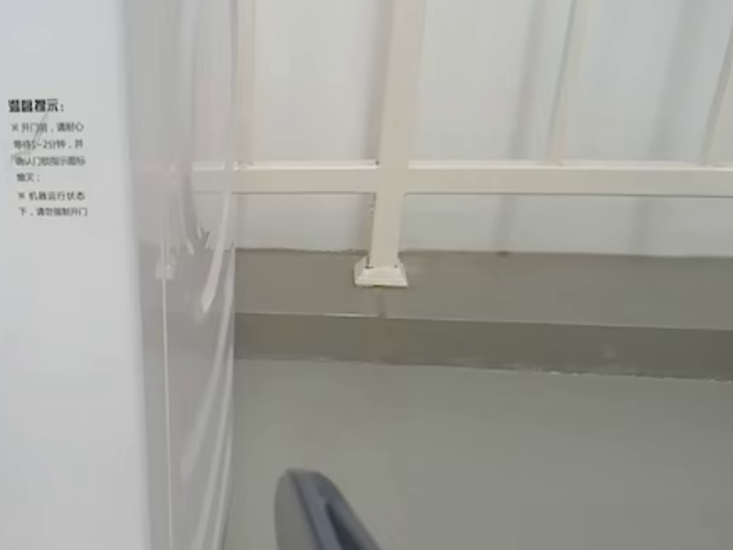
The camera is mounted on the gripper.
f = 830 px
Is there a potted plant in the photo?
No, there is no potted plant in view.
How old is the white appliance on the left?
I can't tell the appliance's age from the photo.
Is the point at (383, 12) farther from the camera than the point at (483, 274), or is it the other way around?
point at (483, 274)
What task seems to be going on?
The gripper seems to be moving around beside a white appliance, but it isn't clear what task it is doing.
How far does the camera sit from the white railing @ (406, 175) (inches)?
44.1
